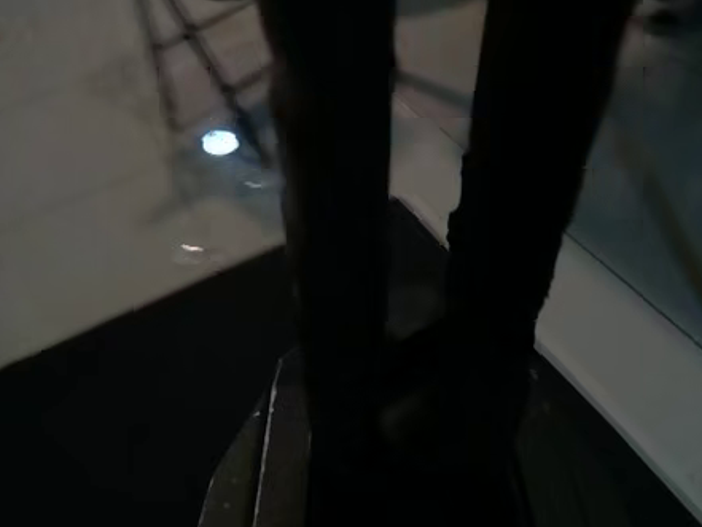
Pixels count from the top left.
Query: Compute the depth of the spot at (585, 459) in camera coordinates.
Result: Approximately 78 millimetres.
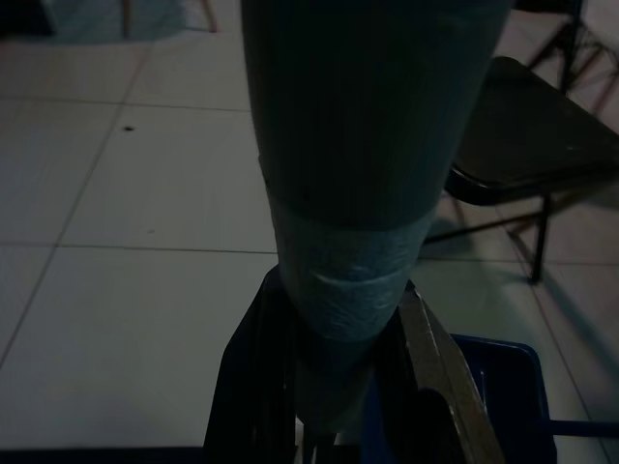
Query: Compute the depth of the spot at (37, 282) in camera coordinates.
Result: Approximately 782 millimetres.
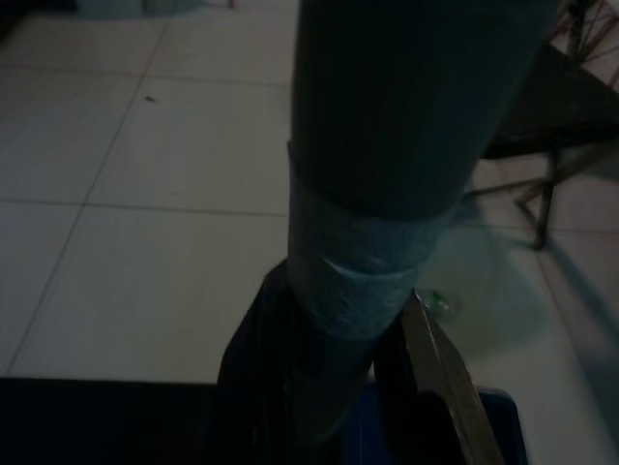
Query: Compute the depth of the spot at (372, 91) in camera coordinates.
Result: Approximately 50 millimetres.
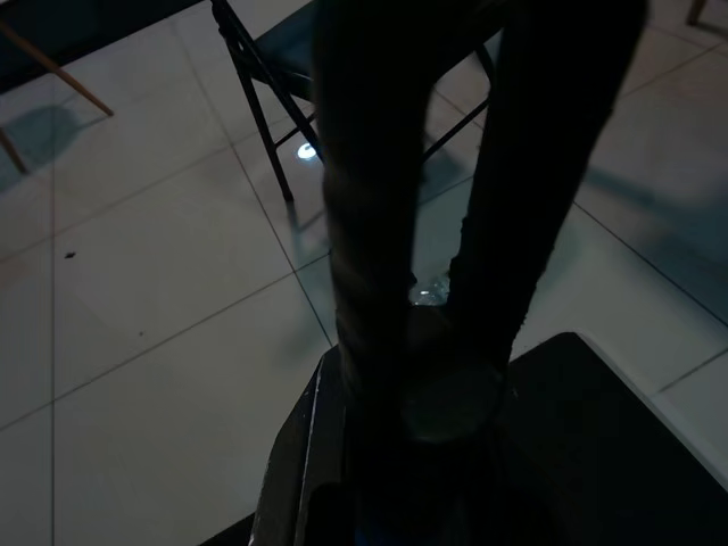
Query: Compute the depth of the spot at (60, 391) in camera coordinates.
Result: Approximately 889 millimetres.
